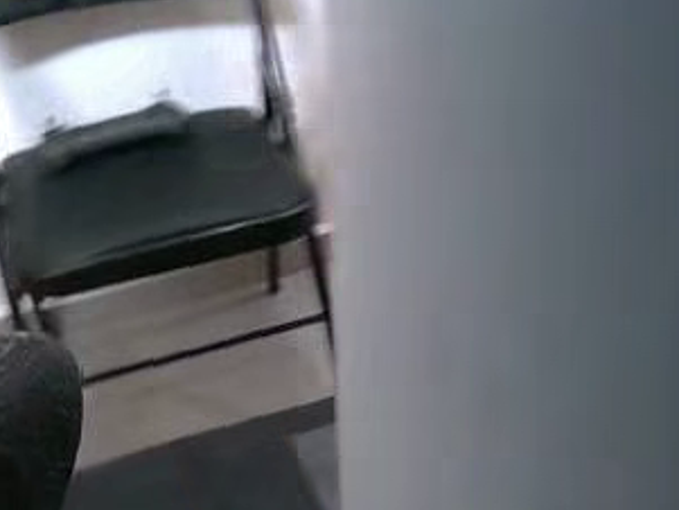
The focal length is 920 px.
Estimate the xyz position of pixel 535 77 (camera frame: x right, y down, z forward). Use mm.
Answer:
(9, -8, 43)

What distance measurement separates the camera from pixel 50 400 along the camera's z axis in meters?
0.087

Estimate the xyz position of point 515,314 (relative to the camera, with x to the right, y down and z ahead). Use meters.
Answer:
(0.009, 0.003, 0.049)

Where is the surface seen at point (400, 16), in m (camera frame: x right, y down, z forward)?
(0.003, -0.012, 0.047)

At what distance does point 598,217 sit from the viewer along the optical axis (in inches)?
1.76

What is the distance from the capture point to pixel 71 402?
91mm

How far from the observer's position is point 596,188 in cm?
4.4

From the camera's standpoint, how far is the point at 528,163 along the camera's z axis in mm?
45

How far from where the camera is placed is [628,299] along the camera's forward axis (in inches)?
1.82

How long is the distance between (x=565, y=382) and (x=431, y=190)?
0.013 meters

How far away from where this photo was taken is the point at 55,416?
8.7cm

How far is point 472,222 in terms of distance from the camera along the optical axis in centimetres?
4.8

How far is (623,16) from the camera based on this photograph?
0.134ft
